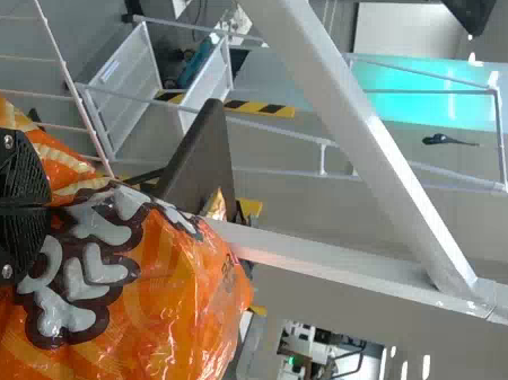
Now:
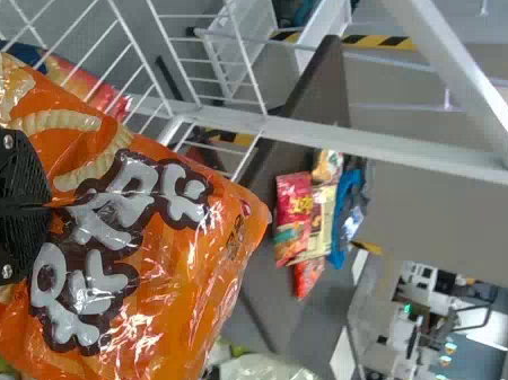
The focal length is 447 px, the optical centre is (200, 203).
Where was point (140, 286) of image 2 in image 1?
moved
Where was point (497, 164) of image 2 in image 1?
[422, 280]
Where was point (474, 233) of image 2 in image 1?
[351, 292]
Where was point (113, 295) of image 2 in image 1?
moved
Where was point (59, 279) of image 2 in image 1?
moved
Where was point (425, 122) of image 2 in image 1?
[303, 186]
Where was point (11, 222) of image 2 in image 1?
on the gripper
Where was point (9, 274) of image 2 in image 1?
on the gripper
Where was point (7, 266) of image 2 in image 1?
on the gripper
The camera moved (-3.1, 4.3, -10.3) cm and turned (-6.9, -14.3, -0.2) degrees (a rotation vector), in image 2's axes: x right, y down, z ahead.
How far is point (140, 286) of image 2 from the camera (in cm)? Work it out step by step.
Same point in image 1: it moved, so can't triangulate
Depth by eye ≈ 15.4 cm
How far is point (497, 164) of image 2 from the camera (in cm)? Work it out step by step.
Same point in image 1: (422, 280)
Lens distortion: small
Corrected for the turn = (422, 280) rotated by (6.9, 14.3, 0.2) degrees = (579, 235)
Shift in x = 579 − 497 = 82 px
Pixels from centre = 579 − 200 = 379 px
Depth = (focal length × move right − pixels from centre × move ahead) ÷ shift = (447 × (-3.1) − 379 × (-10.3)) ÷ 82 = (-1385.7 − (-3903.7)) ÷ 82 = 2518 ÷ 82 = 30.7 cm
